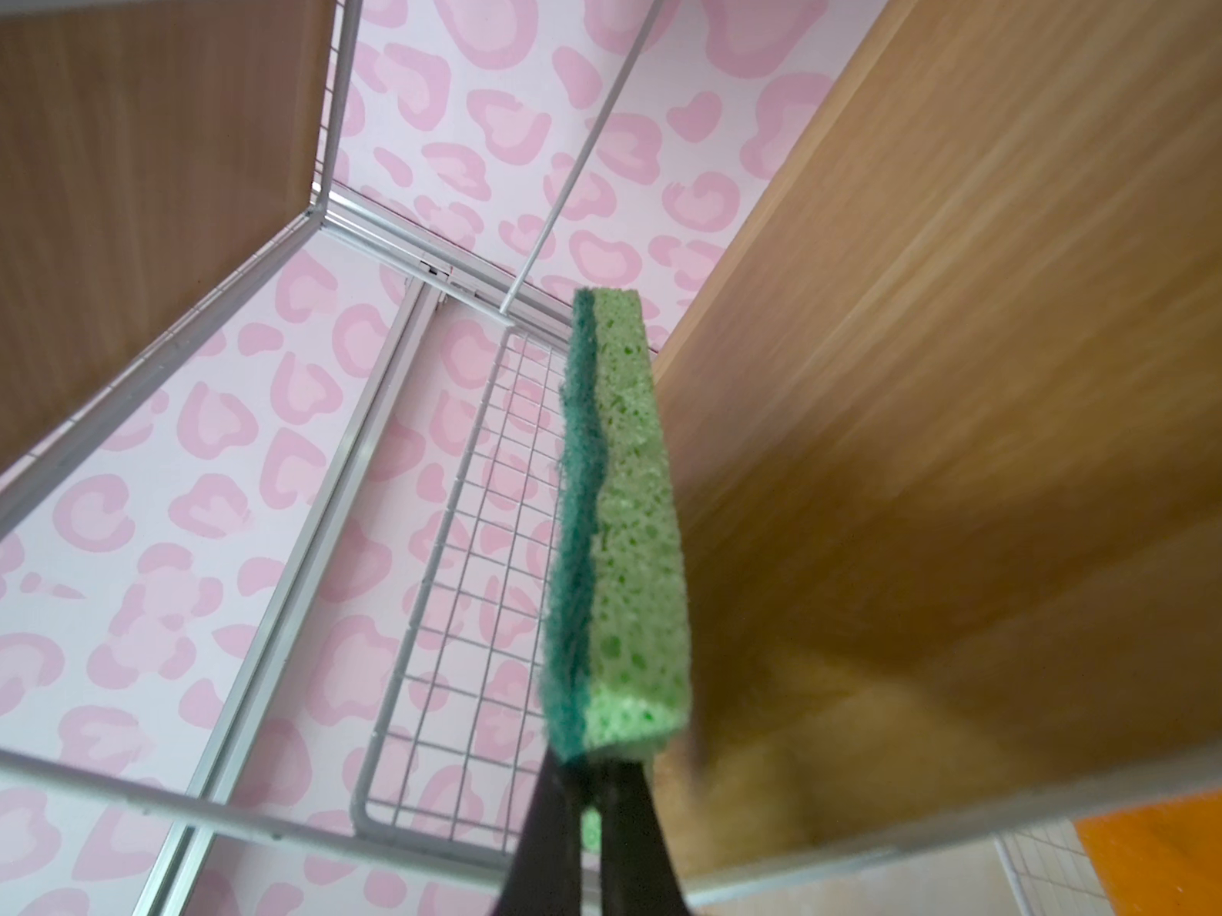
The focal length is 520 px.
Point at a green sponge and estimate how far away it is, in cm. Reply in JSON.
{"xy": [617, 696], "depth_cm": 7.4}
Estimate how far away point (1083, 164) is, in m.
0.08
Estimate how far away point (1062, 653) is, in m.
0.06
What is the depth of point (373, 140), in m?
0.45
